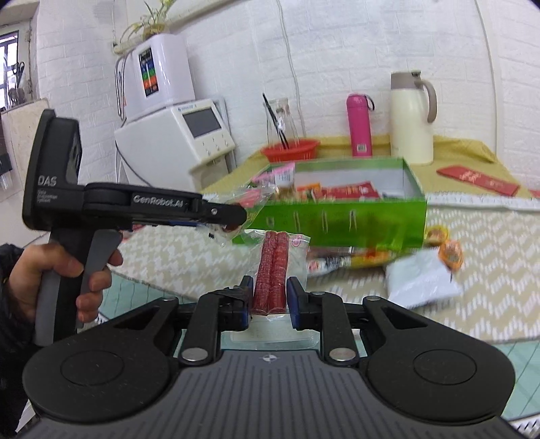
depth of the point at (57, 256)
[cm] 13.0 centimeters
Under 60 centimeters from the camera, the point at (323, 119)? no
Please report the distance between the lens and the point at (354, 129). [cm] 67.6 centimeters
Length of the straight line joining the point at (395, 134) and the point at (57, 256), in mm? 743 millimeters
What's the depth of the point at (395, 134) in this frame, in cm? 61.3 centimeters
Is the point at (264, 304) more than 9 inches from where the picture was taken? no
